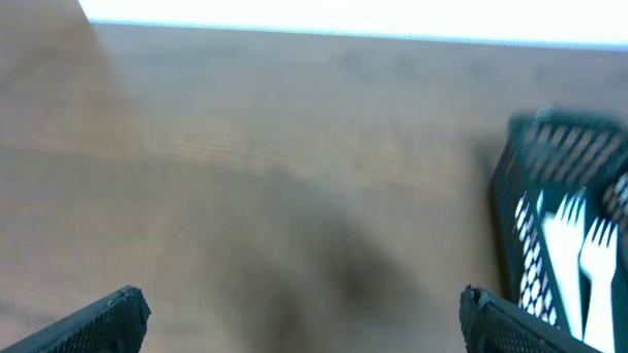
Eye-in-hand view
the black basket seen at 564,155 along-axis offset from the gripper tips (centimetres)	23.8
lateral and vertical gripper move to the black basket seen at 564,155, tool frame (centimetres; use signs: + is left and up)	[-26.1, -4.4]
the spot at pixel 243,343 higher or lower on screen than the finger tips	lower
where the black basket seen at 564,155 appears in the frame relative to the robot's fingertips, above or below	above
